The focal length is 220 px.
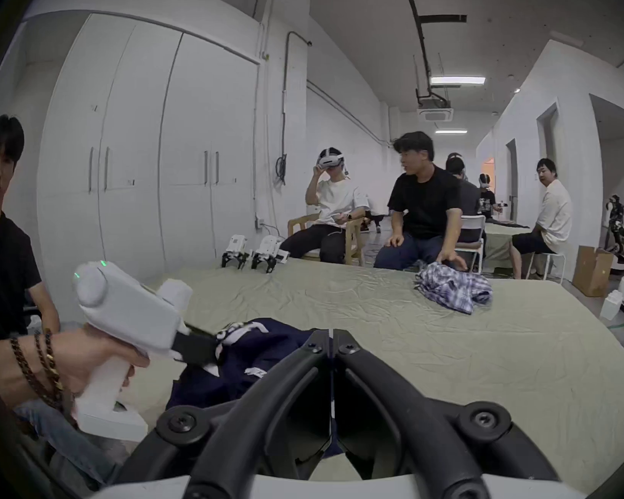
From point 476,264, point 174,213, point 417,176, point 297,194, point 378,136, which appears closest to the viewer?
point 417,176

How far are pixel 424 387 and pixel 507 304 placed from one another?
526 millimetres

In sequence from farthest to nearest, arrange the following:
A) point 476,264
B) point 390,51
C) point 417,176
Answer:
1. point 390,51
2. point 476,264
3. point 417,176

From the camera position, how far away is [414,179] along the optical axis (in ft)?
3.904

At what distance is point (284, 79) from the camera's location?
2.085 meters

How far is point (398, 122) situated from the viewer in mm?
7482

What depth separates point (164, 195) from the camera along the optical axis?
1.293 metres

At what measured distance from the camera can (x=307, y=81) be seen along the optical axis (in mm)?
3524

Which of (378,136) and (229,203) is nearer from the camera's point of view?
(229,203)

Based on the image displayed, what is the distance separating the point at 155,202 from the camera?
1239 mm

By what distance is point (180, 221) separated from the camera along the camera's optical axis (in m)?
1.435

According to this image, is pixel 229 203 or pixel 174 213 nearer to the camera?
pixel 174 213

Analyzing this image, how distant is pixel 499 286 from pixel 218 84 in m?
2.414

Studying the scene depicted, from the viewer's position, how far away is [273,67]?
189.4cm

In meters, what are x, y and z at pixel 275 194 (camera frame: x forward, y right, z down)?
(2.318, -0.405, -0.601)

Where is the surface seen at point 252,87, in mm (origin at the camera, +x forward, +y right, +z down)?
(1748, -644, -1618)

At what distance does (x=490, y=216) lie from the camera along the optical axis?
2.773 meters

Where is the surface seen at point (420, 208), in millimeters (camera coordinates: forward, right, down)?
(1193, 658, -249)

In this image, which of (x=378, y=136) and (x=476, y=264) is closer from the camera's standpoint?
(x=476, y=264)

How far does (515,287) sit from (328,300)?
0.824 m

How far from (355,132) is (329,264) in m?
5.916

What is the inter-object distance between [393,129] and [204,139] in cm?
852.9

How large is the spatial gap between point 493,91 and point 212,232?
9.156 metres
